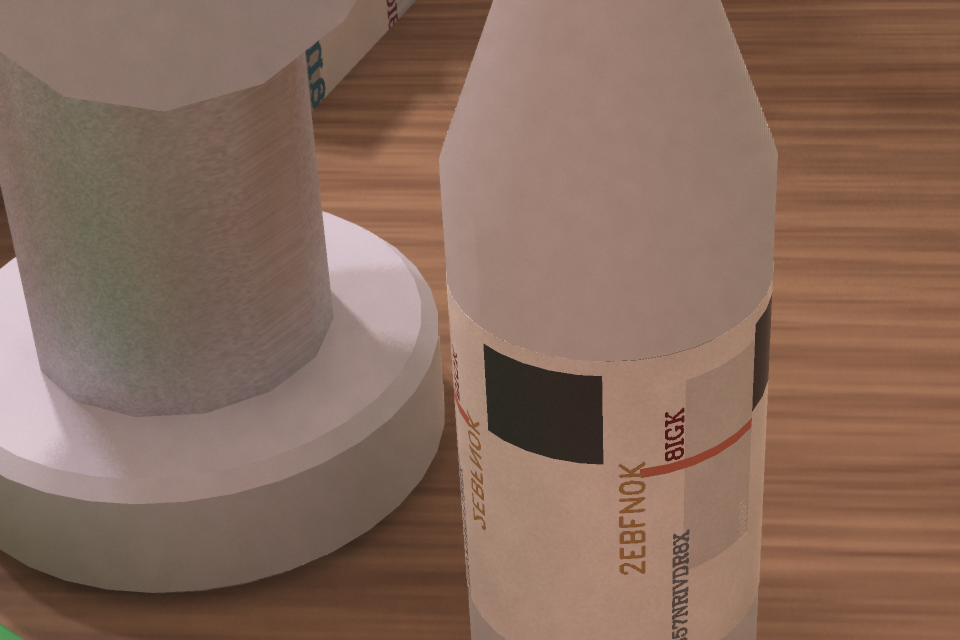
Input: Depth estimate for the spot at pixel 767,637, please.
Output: 0.456 m
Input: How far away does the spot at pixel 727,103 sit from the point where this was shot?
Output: 0.340 m
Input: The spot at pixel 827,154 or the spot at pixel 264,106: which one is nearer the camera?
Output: the spot at pixel 264,106
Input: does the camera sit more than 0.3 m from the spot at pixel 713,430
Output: yes
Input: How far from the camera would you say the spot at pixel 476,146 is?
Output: 0.345 m
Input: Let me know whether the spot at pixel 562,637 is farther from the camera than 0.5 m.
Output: no
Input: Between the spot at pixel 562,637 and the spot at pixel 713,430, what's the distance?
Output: 0.055 m
